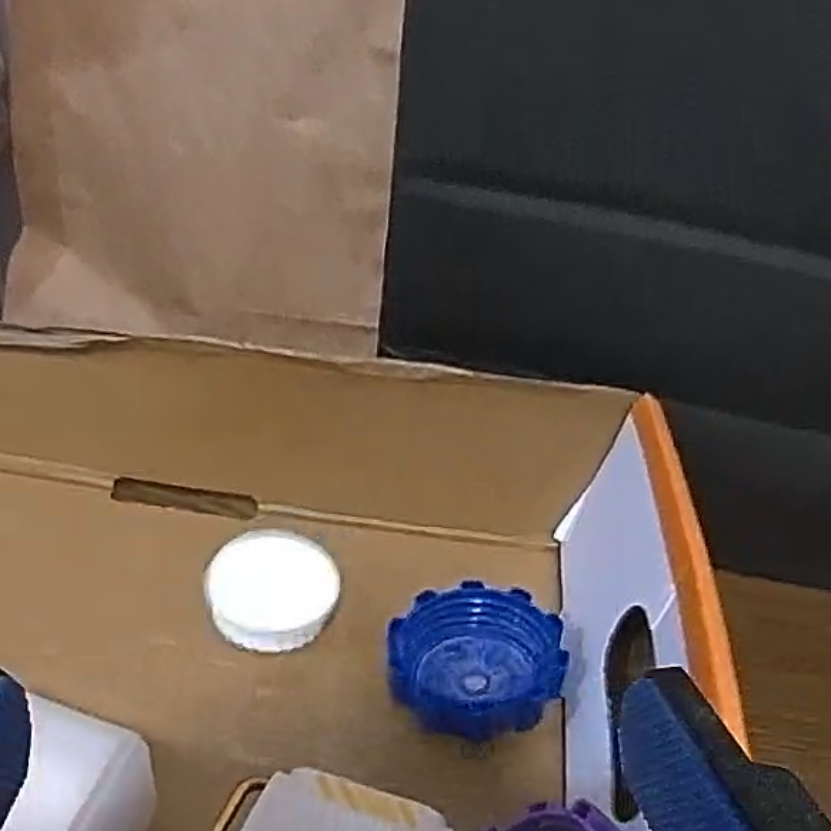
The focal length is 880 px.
If a tool sweeps the white lid at column 270, row 587 rightward in the camera image, does the white lid at column 270, row 587 get closer to the blue lid at column 474, row 657?
yes

Between saying the white lid at column 270, row 587 is on the photo's right and saying it is on the photo's left, which is accurate, the second or the first?
the second

